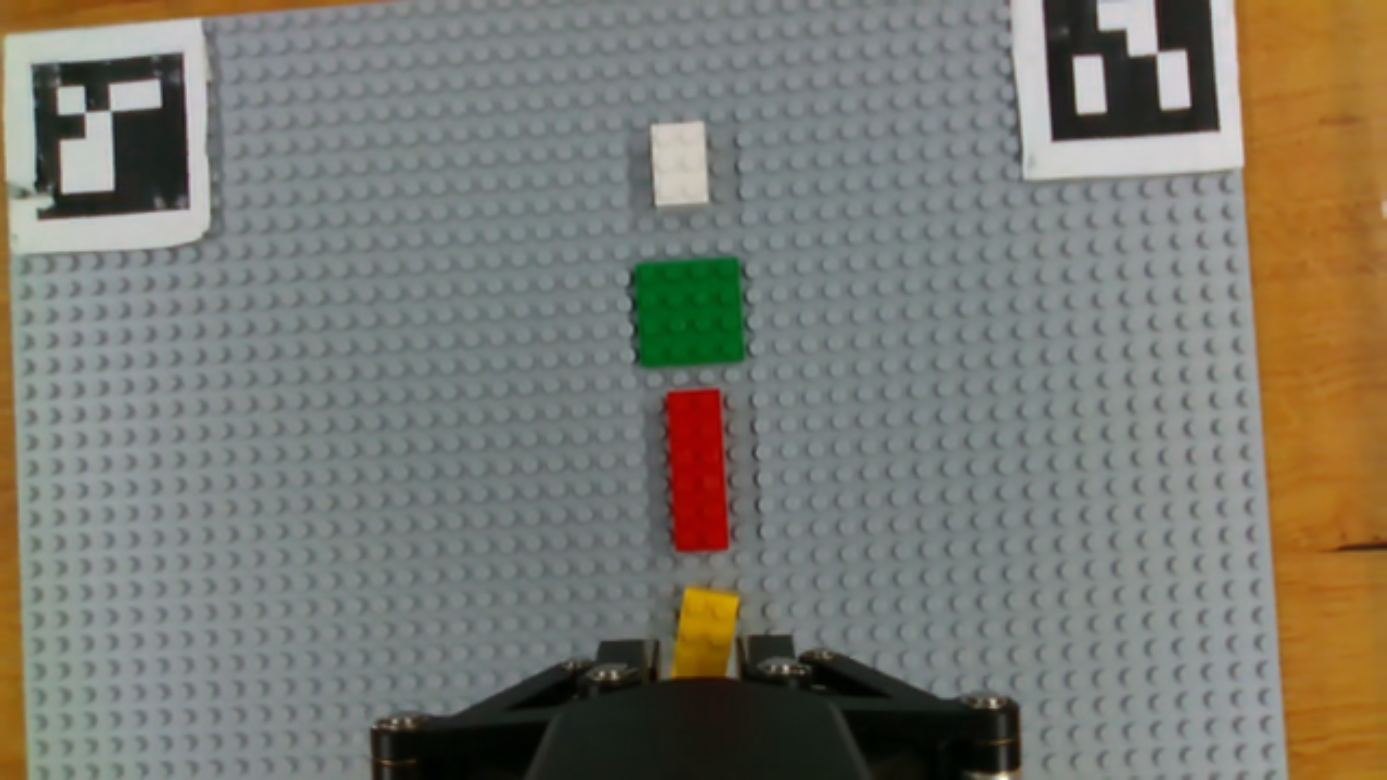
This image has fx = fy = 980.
For someone facing the camera, would it be right to tell them the baseplate is on their left compared to the red block located at (690,404)?
Options: no | yes
no
Taking x as the pixel column, increasing rightward, which object would argmax over x return: the yellow block located at (709,605) or the baseplate?
Options: the yellow block | the baseplate
the yellow block
